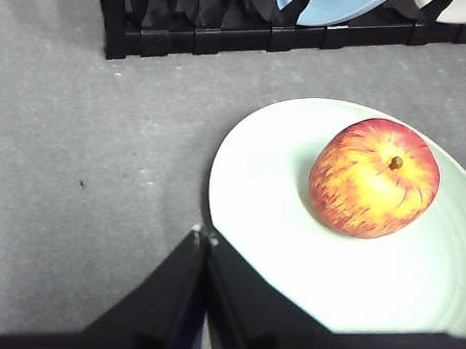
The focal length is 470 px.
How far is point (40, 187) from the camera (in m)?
0.303
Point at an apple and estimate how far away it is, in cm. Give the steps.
Position in the image: (374, 177)
Opposite edges: (328, 225), (418, 135)
Size in the image = sqrt((418 - 328)^2 + (225 - 135)^2) = 127 px
Actual size ≈ 8.0 cm
Depth = focal length * actual size / size in the image = 470 * 8.0 / 127 = 29.6 cm
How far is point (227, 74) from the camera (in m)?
0.406
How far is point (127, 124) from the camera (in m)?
0.350
